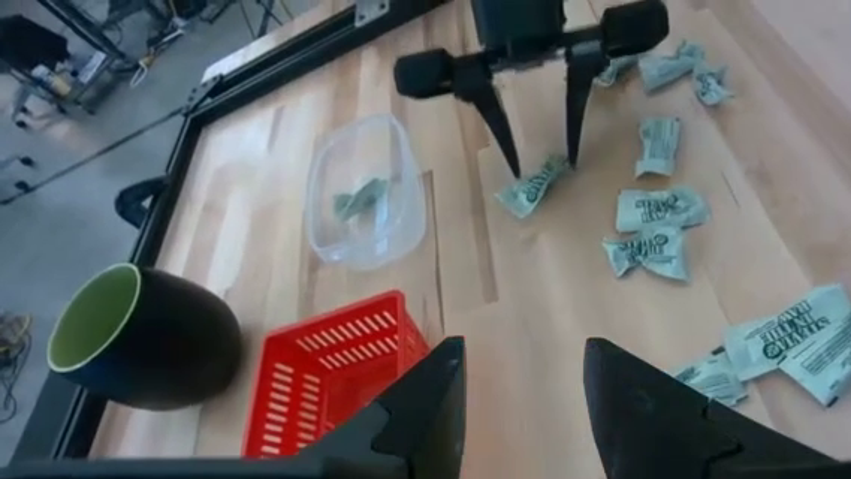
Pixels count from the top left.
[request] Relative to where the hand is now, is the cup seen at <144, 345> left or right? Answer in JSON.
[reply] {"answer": "left"}
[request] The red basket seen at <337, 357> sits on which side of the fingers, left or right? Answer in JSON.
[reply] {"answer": "left"}
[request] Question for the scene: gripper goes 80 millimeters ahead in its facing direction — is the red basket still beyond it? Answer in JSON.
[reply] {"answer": true}
